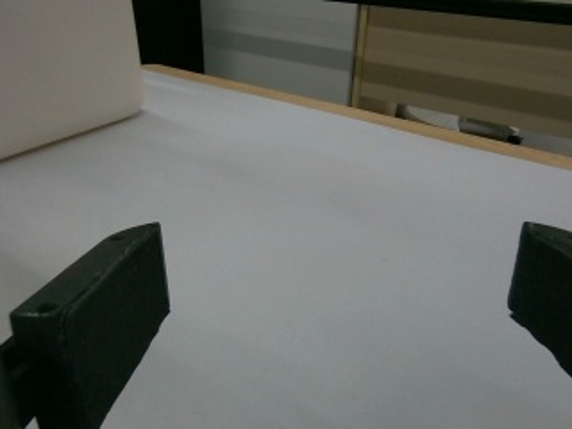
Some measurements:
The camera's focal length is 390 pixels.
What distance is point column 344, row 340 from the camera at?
approx. 0.190 meters
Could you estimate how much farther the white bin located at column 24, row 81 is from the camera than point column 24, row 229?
approx. 0.069 meters
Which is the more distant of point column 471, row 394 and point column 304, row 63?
point column 304, row 63
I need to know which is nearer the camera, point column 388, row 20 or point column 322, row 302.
point column 322, row 302
